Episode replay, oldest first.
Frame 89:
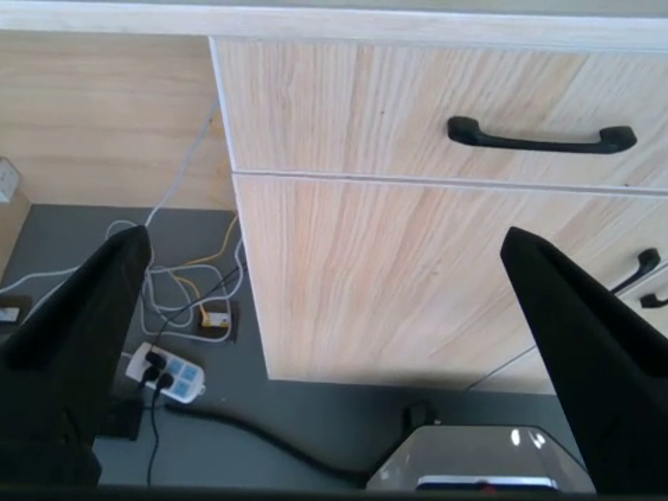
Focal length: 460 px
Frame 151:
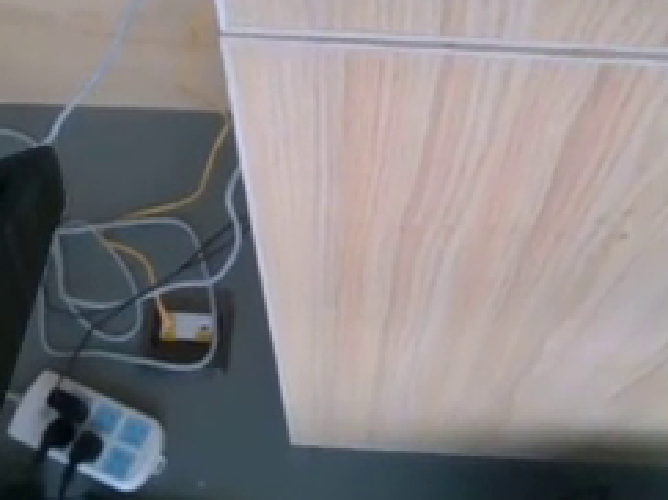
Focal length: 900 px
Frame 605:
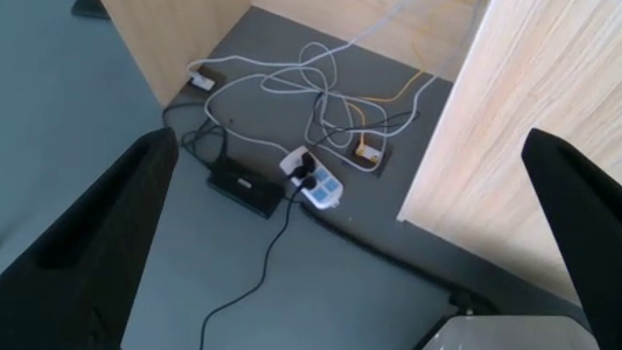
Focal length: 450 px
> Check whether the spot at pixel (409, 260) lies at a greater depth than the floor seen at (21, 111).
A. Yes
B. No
B.
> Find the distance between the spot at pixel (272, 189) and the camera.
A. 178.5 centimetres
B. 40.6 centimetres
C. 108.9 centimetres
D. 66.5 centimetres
C.
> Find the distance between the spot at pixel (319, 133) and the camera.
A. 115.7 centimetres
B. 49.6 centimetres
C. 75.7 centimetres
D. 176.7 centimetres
A.
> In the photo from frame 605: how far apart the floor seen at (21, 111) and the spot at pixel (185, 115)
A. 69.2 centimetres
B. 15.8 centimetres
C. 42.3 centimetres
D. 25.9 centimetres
C.
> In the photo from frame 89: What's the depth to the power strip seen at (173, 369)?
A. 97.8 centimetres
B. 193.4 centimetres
A.
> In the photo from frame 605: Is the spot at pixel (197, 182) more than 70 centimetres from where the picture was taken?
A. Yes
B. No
A.
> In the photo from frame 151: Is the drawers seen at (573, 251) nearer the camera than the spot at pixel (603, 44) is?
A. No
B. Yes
A.
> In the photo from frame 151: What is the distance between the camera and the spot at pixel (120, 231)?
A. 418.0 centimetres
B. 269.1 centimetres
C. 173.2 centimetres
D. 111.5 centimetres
D.
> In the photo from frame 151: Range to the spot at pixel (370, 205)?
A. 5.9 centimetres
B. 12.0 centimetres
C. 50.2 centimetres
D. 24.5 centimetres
C.
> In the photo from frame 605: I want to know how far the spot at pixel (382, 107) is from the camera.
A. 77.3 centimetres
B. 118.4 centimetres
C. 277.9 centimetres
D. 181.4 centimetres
B.
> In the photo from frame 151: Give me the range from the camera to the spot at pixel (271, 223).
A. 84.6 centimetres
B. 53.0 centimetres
B.
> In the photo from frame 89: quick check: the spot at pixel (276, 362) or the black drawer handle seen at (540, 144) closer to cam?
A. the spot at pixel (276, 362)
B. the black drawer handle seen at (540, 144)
B.
